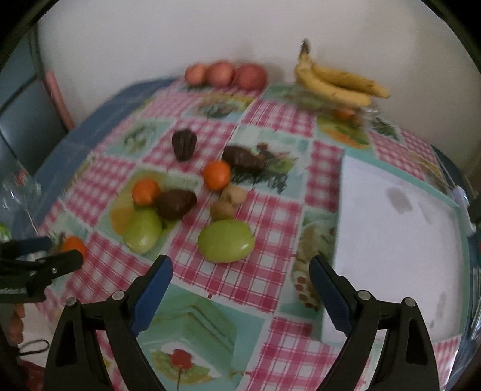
If the image is split into two equal columns numbered 0 and 1 from the right, which holds the white board at pixel [388, 228], column 1 or column 0?
a. column 0 b. column 1
Answer: a
If arms enter from the left and right edges of the photo and the nearer arm always does the grasp, should the left arm take the white board at pixel [388, 228]?
a. no b. yes
Answer: a
